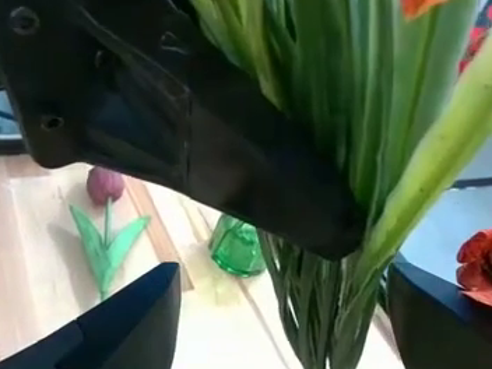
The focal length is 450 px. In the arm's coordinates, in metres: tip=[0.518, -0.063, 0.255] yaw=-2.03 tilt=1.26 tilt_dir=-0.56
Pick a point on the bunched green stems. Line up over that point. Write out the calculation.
Bunched green stems: pixel (345, 171)
Going straight down, the gripper lands: below the picture
Offset right in the picture ≈ -0.004 m
Offset up in the picture ≈ -0.006 m (measured parallel to the ground, though from here the point appears above the landing spot)
Picture right, in the arm's axes = (cos(yaw), sin(yaw)) = (cos(-2.03), sin(-2.03)) = (-0.443, -0.896)
Picture up, in the arm's axes = (-sin(yaw), cos(yaw)) = (0.896, -0.443)
Move = offset right * picture right + offset up * picture up = -0.004 * (-0.443, -0.896) + (-0.006) * (0.896, -0.443) = (-0.004, 0.006) m
Target = tip + move = (0.518, -0.063) + (-0.004, 0.006) = (0.514, -0.057) m
Distance to move = sqrt((-0.004)^2 + 0.006^2) = 0.007 m
Lined up before moving (within 0.02 m)? 0.007 < 0.02, so yes
